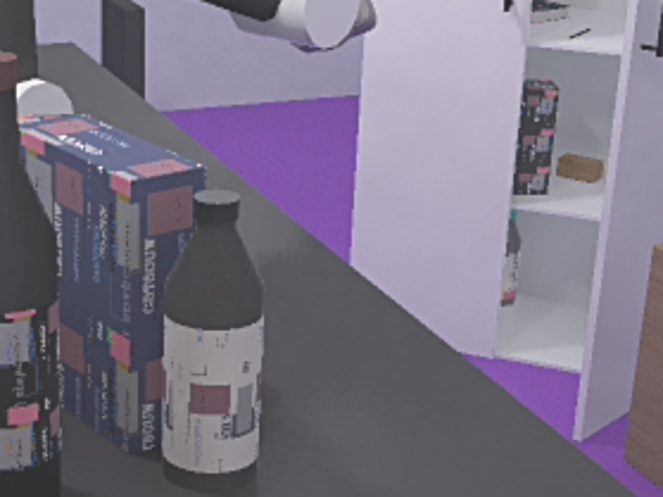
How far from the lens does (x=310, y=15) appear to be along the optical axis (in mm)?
1634

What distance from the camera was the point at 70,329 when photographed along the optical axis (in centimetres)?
117.4

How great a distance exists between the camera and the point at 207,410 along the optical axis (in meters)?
1.074

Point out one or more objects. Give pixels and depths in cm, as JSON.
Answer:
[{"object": "bottle", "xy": [212, 353], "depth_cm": 106.1}, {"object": "box", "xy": [112, 265], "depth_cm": 110.9}]

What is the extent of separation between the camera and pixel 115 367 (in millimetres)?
1132
